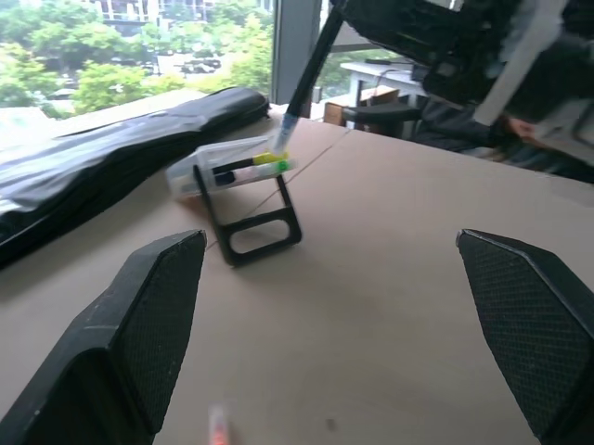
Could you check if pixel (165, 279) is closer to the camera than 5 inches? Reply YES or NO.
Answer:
YES.
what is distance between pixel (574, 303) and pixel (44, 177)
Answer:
It comes to 14.9 inches.
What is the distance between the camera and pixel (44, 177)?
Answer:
About 12.6 inches from the camera.
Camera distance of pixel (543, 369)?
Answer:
It's about 2.6 inches away.
